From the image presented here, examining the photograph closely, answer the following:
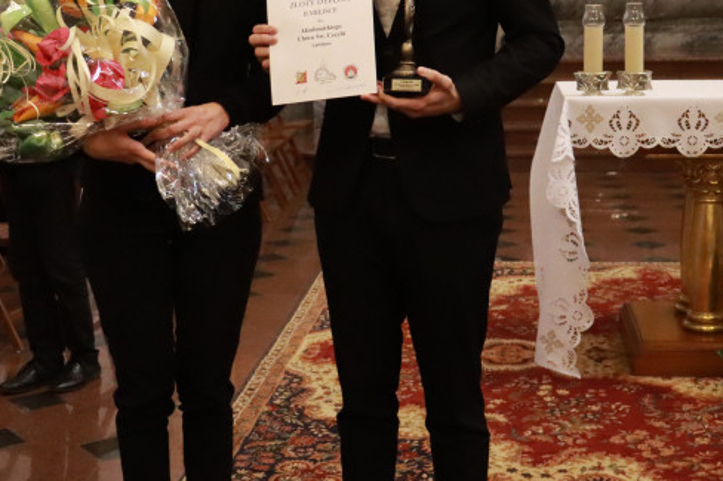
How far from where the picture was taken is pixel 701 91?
5166 mm

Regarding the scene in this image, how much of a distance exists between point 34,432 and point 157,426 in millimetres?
1694

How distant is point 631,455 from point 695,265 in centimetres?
120

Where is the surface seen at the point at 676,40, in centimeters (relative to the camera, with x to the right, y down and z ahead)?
(288, -184, 1172)

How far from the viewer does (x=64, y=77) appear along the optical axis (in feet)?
7.54

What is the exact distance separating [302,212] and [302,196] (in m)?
0.73

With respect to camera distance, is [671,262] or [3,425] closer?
[3,425]

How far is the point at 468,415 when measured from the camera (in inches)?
115

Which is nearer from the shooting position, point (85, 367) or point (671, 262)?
point (85, 367)

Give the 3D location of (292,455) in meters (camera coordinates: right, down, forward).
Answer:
(-0.23, 0.71, 4.22)

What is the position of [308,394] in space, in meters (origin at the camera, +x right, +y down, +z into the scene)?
(-0.20, 0.59, 4.83)

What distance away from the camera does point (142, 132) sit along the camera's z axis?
257 cm

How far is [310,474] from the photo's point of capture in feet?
13.3

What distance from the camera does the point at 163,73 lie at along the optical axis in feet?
8.08

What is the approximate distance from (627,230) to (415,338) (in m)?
4.97

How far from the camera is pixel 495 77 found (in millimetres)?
2661

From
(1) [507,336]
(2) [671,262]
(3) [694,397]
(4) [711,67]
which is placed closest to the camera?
(3) [694,397]

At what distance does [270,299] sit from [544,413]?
6.69 feet

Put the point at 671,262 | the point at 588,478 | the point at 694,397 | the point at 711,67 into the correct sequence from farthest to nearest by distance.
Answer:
the point at 711,67 → the point at 671,262 → the point at 694,397 → the point at 588,478

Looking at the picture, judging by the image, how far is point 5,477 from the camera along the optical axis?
4038 millimetres

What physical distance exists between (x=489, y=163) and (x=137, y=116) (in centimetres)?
81

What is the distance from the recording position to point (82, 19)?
2346 millimetres

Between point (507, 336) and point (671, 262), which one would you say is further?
point (671, 262)
